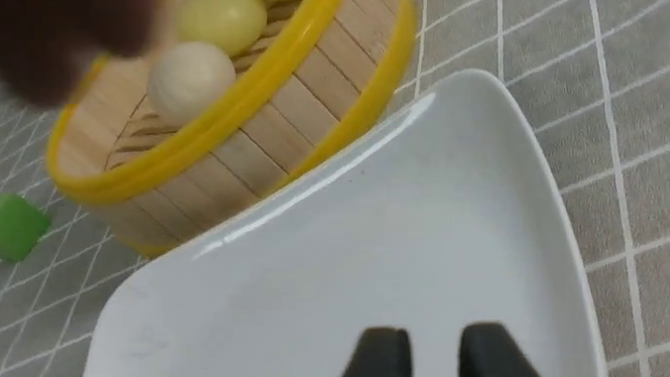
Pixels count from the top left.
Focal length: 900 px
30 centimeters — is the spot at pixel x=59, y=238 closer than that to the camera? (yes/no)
No.
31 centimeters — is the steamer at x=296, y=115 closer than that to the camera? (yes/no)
No.
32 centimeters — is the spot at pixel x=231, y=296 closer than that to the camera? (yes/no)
No.
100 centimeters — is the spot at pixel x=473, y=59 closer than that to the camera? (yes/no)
Yes.
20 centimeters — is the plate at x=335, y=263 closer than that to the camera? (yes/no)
No.
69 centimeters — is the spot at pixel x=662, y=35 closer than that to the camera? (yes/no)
Yes.
